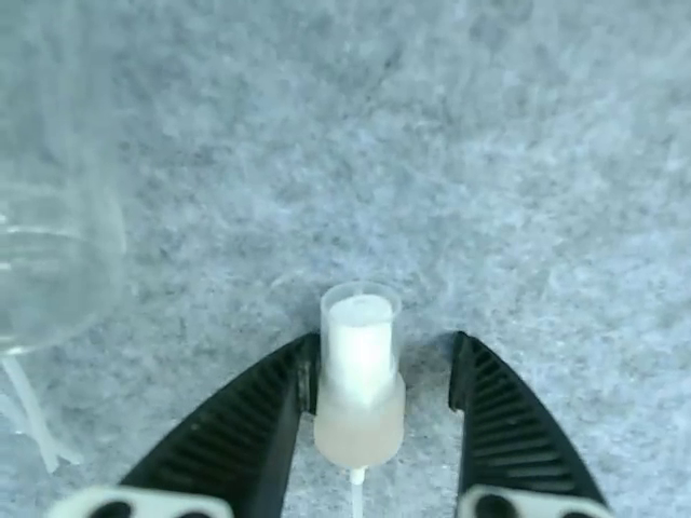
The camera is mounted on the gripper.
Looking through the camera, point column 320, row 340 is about 12 centimeters away.
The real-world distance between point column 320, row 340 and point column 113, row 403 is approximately 7 centimeters.
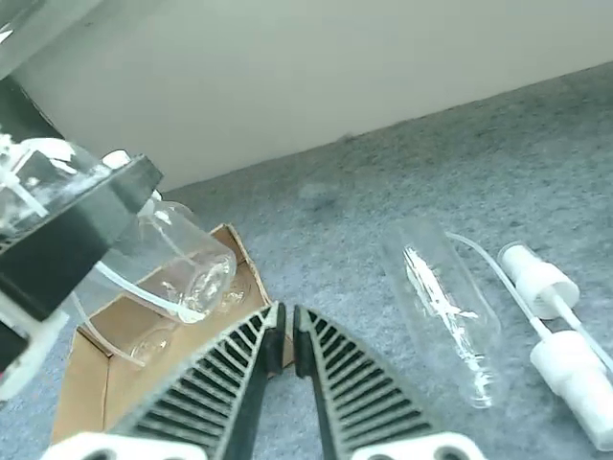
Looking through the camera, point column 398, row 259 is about 29 centimeters away.
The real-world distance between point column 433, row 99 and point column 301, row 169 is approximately 16 centimeters.
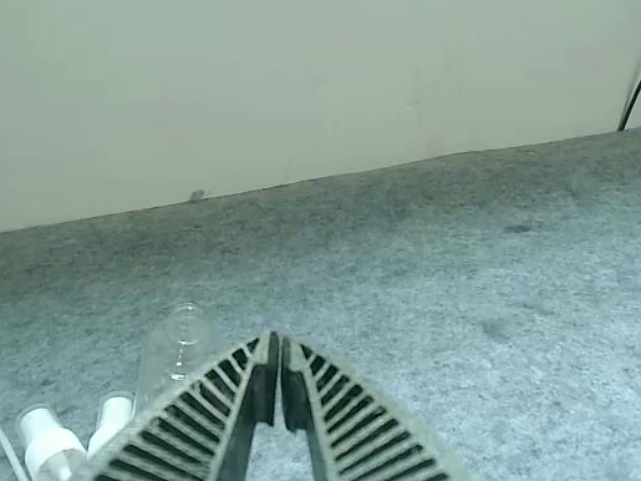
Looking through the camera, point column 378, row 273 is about 36 centimeters away.
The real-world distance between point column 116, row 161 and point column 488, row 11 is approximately 31 centimeters.
